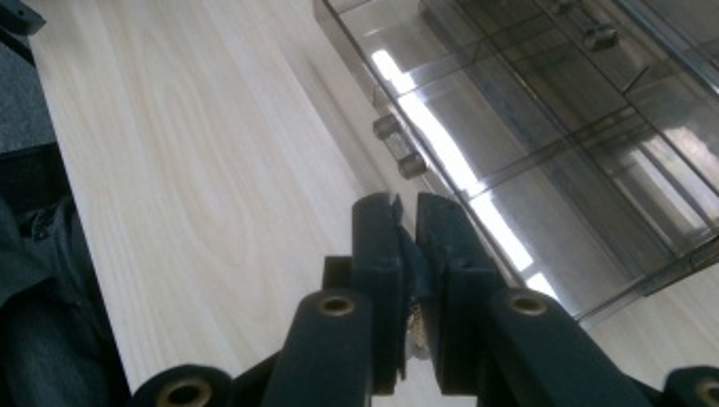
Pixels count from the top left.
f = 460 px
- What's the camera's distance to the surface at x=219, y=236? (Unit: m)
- 0.238 m, roughly.
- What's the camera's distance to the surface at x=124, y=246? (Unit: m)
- 0.231 m, roughly.
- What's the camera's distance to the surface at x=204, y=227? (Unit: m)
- 0.239 m, roughly.
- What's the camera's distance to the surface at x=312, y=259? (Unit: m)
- 0.237 m, roughly.
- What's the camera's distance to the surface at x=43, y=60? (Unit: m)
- 0.281 m, roughly.
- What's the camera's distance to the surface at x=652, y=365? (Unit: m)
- 0.229 m, roughly.
